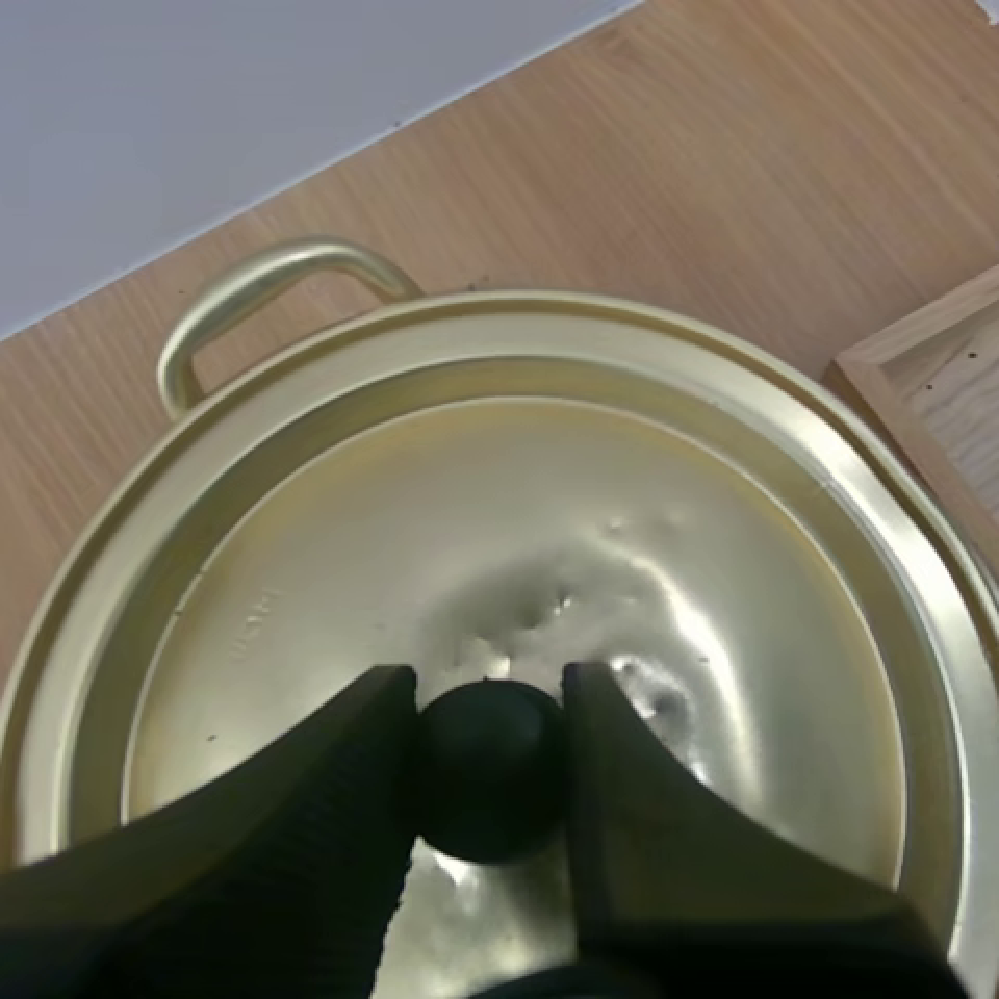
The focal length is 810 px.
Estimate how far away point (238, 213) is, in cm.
26.0
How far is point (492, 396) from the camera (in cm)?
15.1
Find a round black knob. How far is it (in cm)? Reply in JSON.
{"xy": [494, 773], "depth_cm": 11.3}
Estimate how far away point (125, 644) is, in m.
0.144
